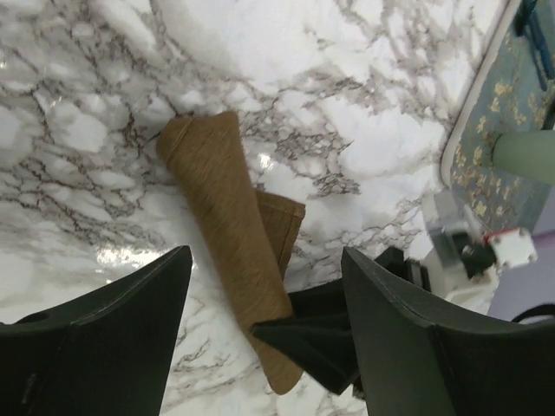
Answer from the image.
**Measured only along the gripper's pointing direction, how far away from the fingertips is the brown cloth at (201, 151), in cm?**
7.9cm.

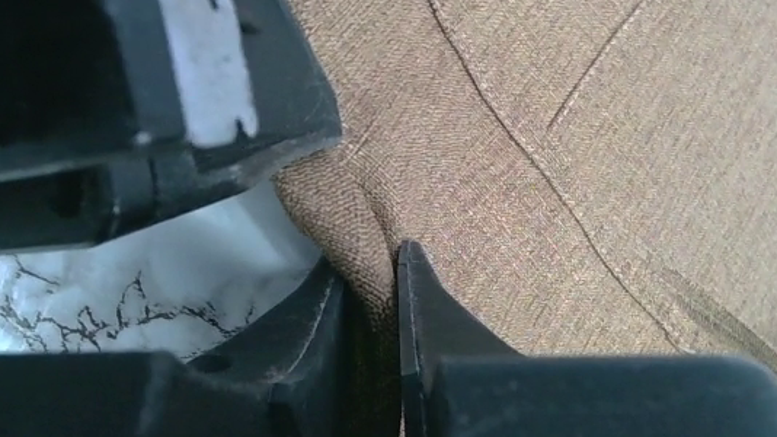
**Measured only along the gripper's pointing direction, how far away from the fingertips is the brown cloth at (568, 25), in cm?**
8.2cm.

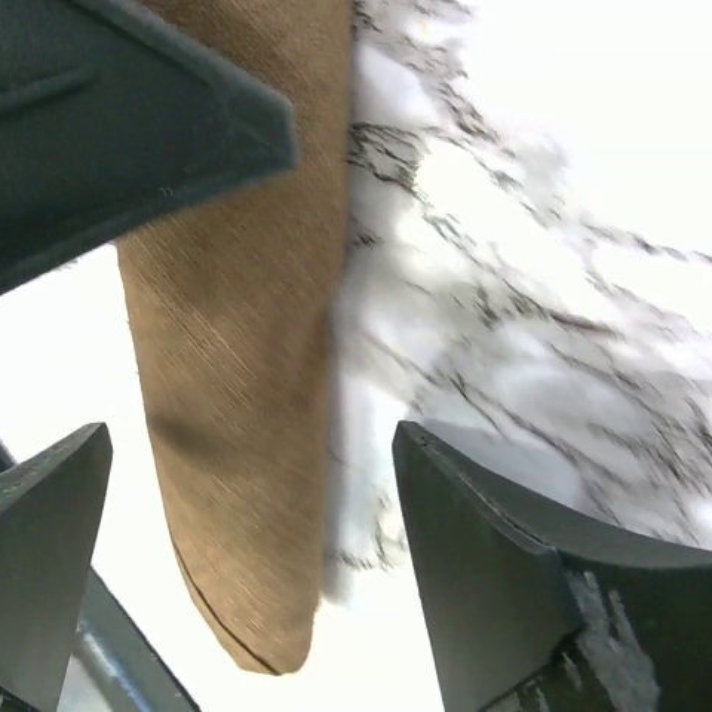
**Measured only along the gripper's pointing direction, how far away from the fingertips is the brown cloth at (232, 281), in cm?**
1.4cm.

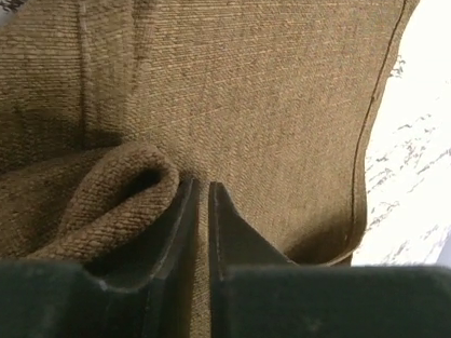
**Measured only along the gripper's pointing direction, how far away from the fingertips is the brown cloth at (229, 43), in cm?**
2.7cm.

